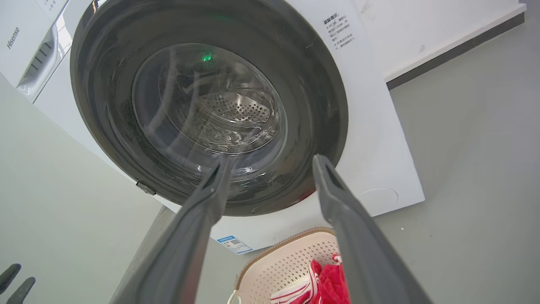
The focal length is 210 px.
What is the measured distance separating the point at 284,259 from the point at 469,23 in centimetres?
110.2

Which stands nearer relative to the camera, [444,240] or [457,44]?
[444,240]

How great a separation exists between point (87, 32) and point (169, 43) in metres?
0.12

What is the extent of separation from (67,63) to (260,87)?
36.0 centimetres

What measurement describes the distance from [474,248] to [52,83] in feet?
3.03

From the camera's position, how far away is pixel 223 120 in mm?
463

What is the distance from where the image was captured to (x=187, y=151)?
498 millimetres

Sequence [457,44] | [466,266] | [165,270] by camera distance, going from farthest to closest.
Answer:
[457,44] > [466,266] > [165,270]

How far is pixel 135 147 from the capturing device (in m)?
0.45

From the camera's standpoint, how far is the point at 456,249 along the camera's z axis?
0.43 m

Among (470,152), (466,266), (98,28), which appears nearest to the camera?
(98,28)

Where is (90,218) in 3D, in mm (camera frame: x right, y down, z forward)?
(-941, 371, 1082)

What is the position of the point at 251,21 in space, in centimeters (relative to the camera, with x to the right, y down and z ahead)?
(-2.1, -16.5, 26.6)

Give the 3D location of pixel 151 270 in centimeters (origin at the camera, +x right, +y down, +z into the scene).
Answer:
(-3.4, 3.6, 6.1)

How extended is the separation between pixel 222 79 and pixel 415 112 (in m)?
0.75

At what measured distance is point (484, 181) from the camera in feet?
1.59

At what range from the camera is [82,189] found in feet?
3.54

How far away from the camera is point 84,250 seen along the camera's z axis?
102.9 centimetres

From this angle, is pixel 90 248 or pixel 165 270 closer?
pixel 165 270

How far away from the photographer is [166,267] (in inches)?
2.44

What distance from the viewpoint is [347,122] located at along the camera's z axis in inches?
12.99

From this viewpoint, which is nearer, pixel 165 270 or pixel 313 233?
pixel 165 270

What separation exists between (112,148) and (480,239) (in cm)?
80.9
